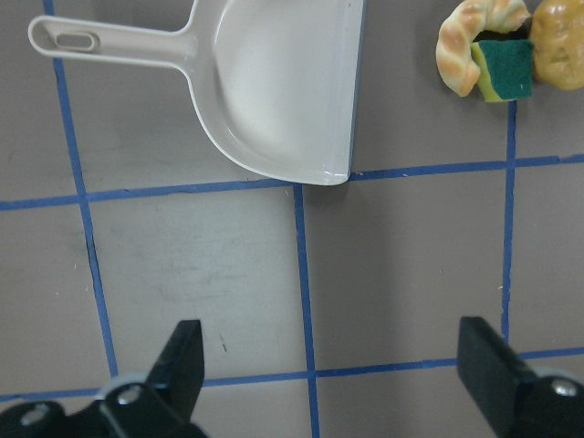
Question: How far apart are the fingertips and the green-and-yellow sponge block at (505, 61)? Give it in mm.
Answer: 385

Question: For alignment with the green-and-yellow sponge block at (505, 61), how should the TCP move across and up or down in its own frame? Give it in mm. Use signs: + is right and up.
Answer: 189, 137

